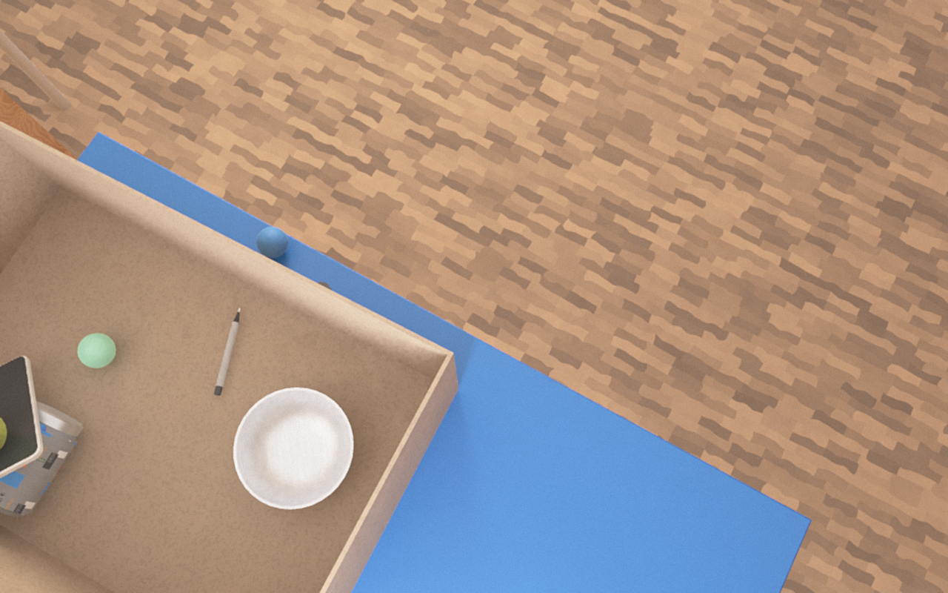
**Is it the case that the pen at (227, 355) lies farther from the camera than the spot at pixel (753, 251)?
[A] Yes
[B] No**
B

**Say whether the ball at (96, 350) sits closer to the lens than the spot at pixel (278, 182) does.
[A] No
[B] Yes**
B

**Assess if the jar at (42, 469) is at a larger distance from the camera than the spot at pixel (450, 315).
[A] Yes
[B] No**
B

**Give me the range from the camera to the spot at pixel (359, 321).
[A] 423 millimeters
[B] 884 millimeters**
B

